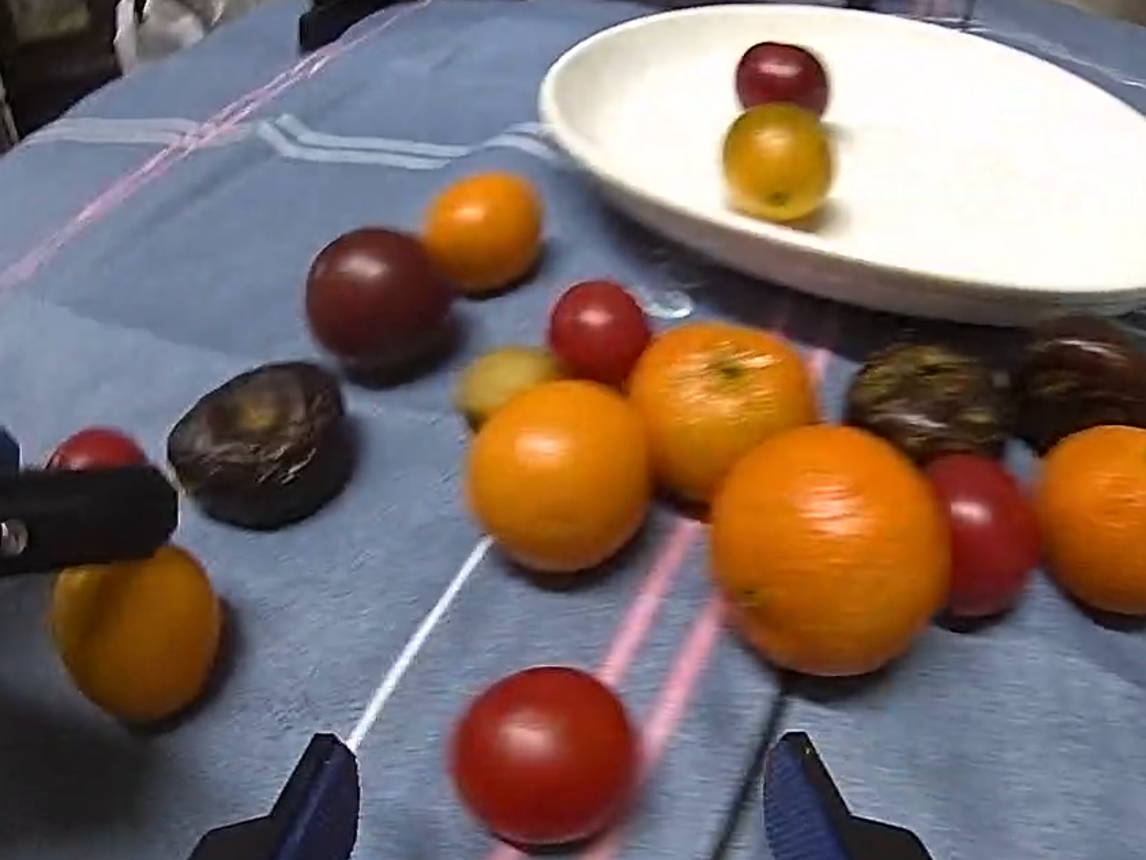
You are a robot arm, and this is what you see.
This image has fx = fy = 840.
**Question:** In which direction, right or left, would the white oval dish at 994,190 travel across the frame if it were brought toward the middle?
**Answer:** left

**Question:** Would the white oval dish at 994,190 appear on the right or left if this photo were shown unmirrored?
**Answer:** right

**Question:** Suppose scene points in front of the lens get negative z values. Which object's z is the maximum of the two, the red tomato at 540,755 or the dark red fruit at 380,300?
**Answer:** the red tomato

